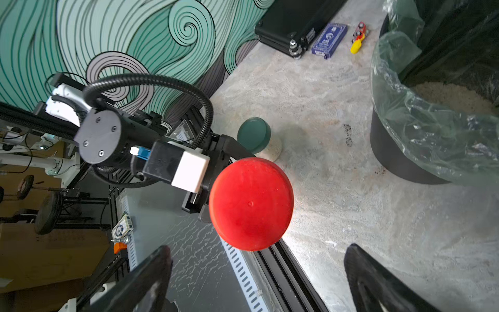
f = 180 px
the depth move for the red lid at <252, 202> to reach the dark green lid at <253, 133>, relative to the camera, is farther
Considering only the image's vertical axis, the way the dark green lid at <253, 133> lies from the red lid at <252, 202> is up.
